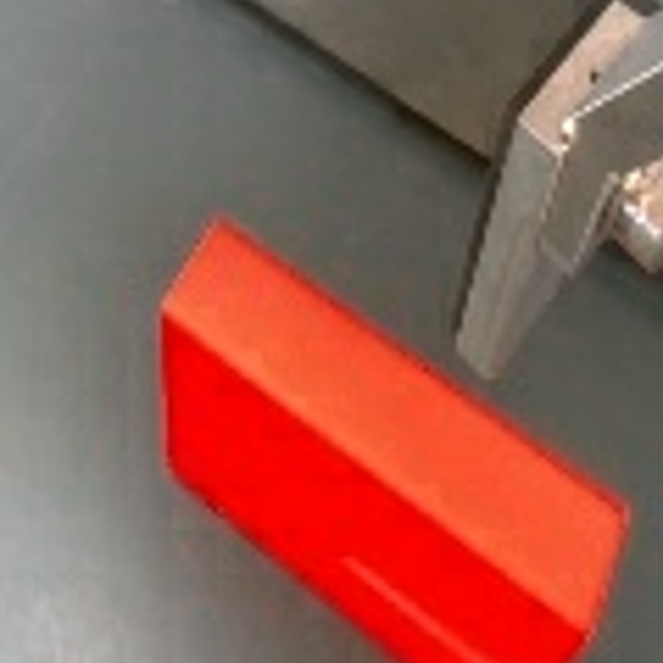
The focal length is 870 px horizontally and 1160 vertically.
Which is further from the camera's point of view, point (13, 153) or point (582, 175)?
point (13, 153)

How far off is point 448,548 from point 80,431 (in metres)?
0.113

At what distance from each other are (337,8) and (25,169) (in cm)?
11.5

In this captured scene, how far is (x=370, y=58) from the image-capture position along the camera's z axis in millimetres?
300

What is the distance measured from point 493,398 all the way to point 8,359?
0.144 metres

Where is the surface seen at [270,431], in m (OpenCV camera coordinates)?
(-0.014, 0.016, 0.194)

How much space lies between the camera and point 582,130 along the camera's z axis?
0.357ft

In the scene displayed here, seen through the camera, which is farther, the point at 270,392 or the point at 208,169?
the point at 208,169

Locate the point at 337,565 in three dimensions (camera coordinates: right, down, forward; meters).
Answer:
(0.001, 0.042, 0.216)

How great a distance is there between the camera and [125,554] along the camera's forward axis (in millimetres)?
231

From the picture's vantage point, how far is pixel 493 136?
0.954 feet

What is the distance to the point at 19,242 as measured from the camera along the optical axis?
0.871 feet

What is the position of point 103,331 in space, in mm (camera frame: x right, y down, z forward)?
(-69, 0, 257)

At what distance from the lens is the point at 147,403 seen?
24.9 centimetres

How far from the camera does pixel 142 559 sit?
0.231 meters

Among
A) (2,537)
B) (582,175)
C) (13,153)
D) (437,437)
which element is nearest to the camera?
(582,175)

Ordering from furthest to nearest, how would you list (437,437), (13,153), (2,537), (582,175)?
(13,153), (2,537), (437,437), (582,175)

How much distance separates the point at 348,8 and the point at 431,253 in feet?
0.237

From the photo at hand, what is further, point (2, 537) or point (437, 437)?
point (2, 537)

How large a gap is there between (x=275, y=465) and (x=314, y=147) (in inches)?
4.60

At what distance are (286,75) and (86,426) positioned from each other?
122mm

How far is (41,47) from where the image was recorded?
0.300 meters

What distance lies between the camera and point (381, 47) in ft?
0.978
